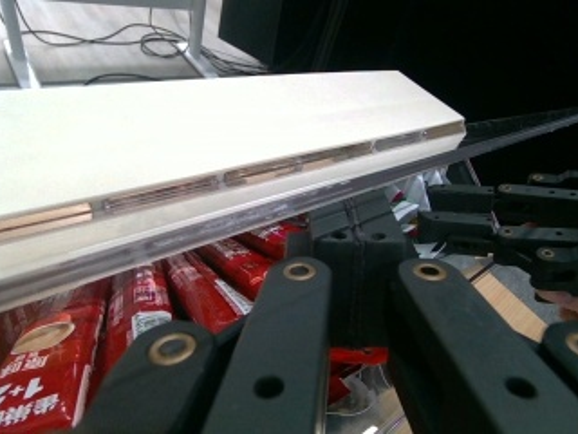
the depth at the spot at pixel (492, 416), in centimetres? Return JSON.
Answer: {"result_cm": 4.6}
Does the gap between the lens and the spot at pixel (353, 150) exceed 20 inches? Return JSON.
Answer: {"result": false}
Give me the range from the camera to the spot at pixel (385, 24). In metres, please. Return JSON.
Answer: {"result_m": 1.366}
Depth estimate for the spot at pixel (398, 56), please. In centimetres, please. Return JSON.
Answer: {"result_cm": 136.2}
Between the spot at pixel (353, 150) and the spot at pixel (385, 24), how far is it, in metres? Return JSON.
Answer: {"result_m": 1.372}
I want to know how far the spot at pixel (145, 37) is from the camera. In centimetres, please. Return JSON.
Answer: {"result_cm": 211.4}
